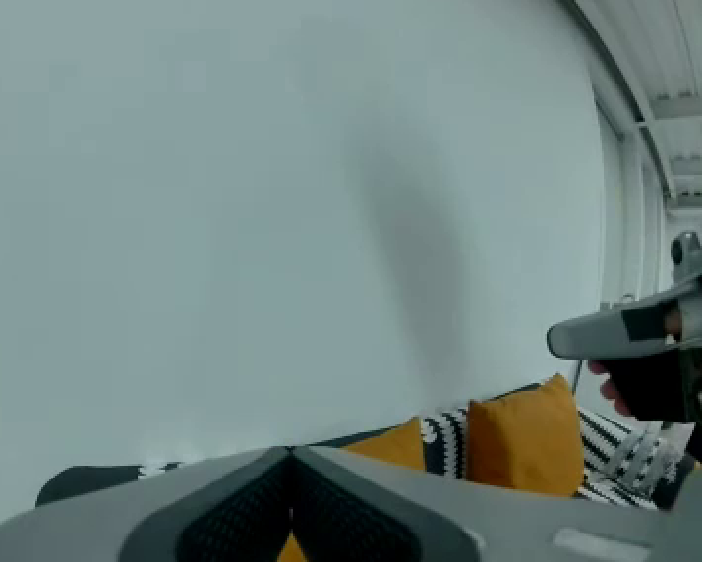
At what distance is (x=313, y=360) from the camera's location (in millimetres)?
524

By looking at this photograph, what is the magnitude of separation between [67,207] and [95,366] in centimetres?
24.4

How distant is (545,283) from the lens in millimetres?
980

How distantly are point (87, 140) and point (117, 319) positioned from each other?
0.914 ft

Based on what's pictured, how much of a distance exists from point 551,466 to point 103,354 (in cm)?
101.0

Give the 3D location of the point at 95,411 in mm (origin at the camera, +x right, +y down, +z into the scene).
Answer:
(-390, 199, 327)

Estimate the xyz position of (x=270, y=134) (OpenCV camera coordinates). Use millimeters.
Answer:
(-129, -252, 469)

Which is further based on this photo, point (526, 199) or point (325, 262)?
point (526, 199)

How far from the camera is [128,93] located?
1.135ft

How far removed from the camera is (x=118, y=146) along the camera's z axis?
34.5cm

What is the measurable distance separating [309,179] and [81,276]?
0.400 metres

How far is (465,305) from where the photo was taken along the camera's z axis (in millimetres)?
737

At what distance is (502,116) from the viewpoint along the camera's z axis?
818 millimetres

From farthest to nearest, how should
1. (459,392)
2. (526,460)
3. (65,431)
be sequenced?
(459,392), (526,460), (65,431)

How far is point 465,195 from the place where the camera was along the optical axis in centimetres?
72.2

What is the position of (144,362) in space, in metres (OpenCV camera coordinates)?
(-0.312, 0.122, 0.373)

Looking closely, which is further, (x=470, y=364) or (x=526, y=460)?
(x=470, y=364)

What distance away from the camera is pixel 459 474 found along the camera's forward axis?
25.56 inches

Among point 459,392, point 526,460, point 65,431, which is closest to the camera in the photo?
point 65,431

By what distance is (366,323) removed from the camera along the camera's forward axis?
58.2 cm

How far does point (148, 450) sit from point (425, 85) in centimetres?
94.8

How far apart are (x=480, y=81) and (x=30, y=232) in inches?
42.66

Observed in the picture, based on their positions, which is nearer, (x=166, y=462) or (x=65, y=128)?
(x=65, y=128)
